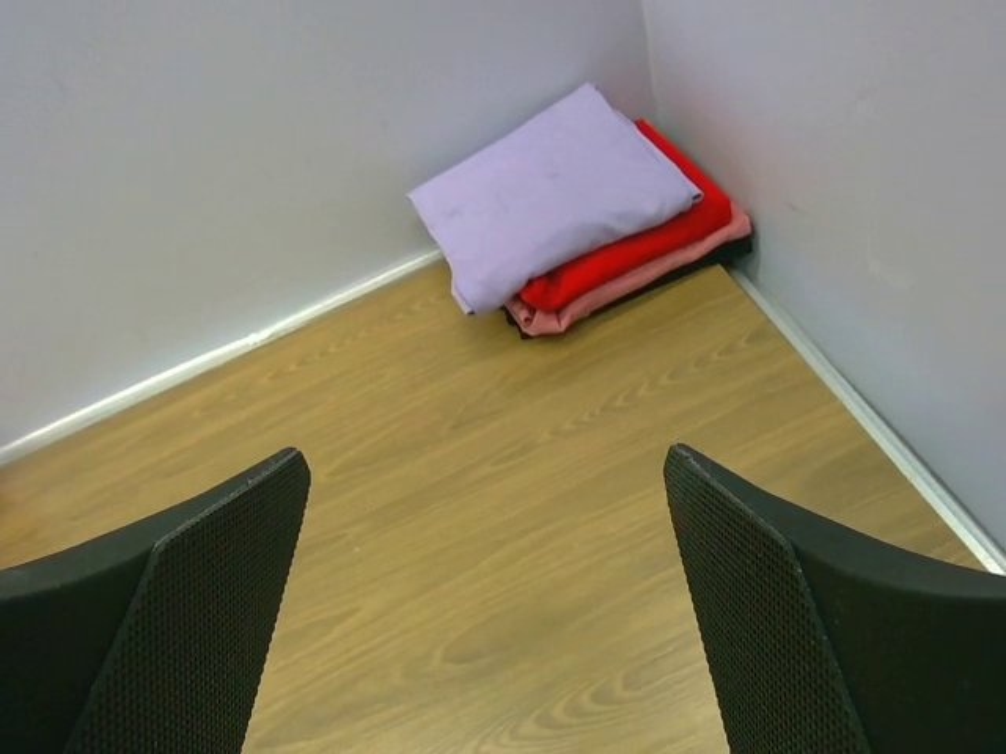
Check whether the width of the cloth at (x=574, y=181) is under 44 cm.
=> yes
